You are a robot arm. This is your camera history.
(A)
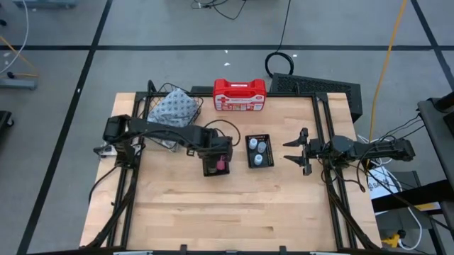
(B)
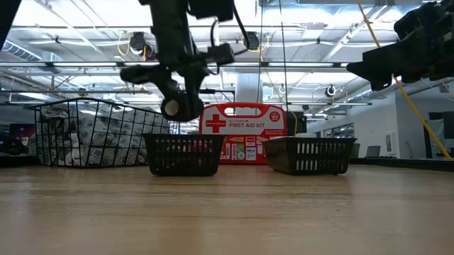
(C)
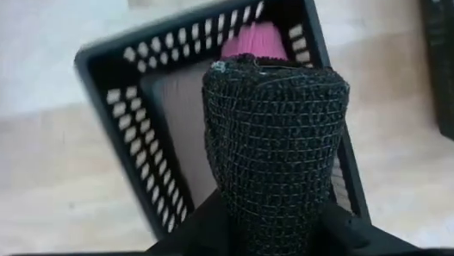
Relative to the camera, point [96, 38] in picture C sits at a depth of 17.7 centimetres.
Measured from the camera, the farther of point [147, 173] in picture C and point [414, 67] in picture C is point [414, 67] in picture C.
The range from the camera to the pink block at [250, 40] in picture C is 14.5 centimetres.
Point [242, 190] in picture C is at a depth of 7.2 centimetres.
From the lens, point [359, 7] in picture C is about 19.3 centimetres away.
